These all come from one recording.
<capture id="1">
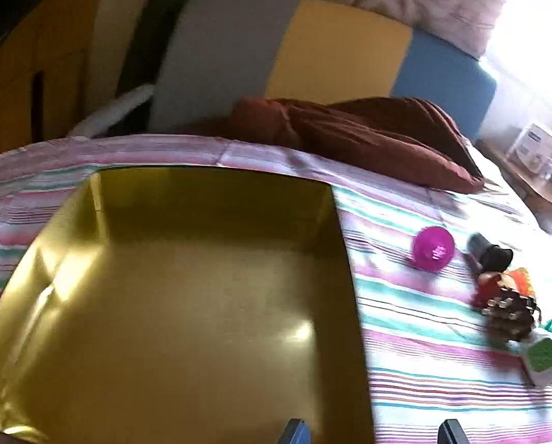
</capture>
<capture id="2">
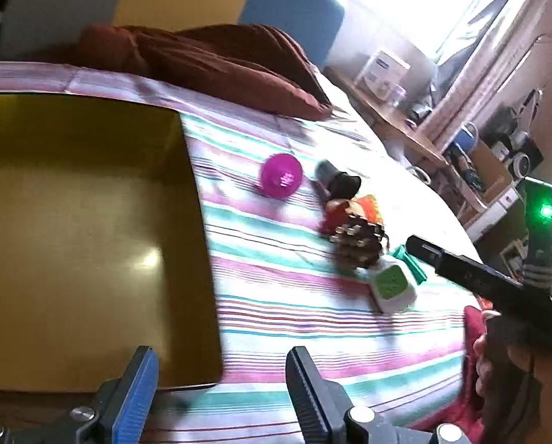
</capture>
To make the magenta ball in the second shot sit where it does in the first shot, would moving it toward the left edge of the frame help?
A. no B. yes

A

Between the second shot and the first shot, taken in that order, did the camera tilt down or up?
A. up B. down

A

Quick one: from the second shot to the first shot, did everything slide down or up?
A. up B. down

B

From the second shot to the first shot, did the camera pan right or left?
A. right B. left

B

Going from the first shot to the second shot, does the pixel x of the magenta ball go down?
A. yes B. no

A

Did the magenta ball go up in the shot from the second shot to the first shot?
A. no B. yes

A

